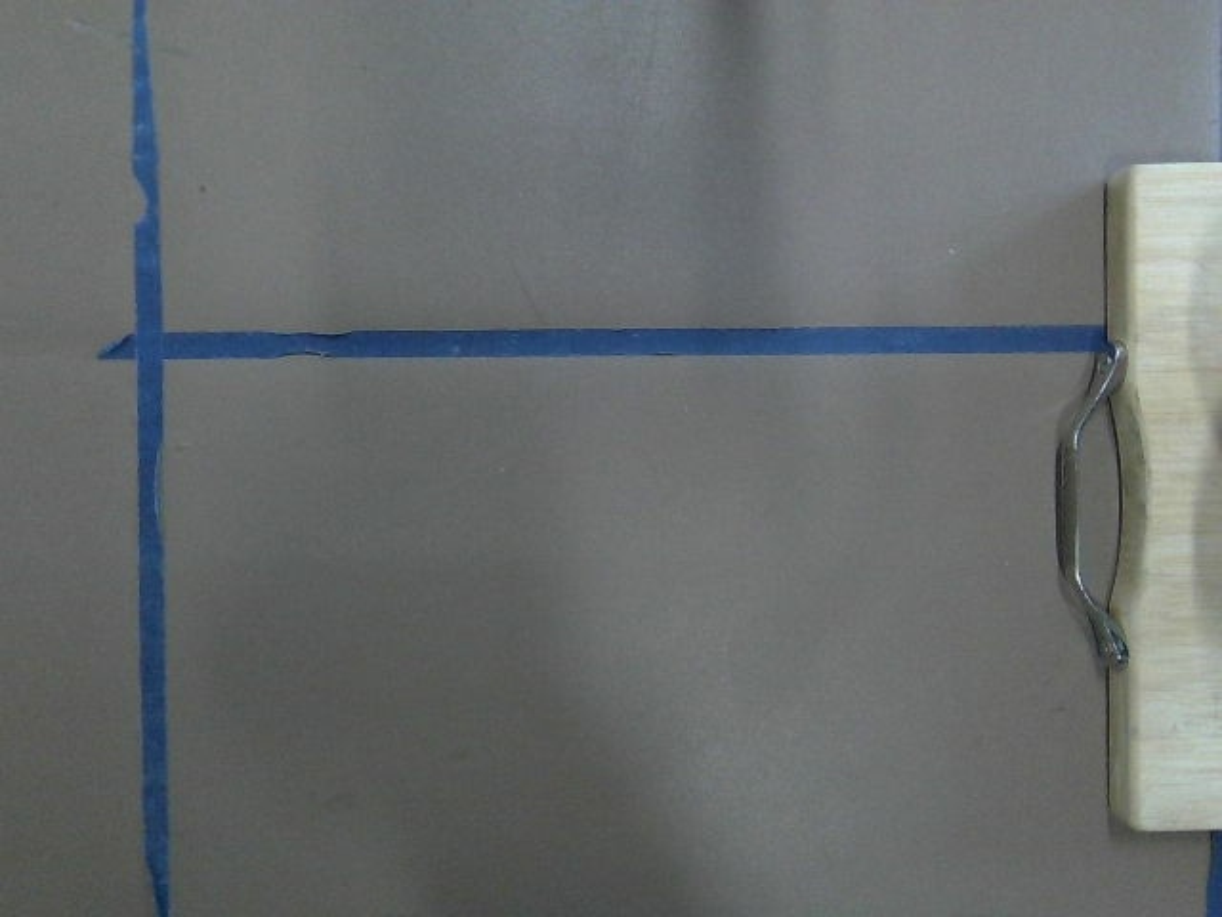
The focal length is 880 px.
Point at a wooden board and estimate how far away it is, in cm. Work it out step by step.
Pixel: (1165, 209)
Endpoints: (1164, 165), (1164, 828)
Size in the image = 828 - 165 = 663 px
True size: about 23.7 cm
Distance = focal length * true size / size in the image = 880 * 23.7 / 663 = 31.5 cm
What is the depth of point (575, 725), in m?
0.333
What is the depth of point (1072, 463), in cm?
32.7
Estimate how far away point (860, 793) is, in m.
0.333
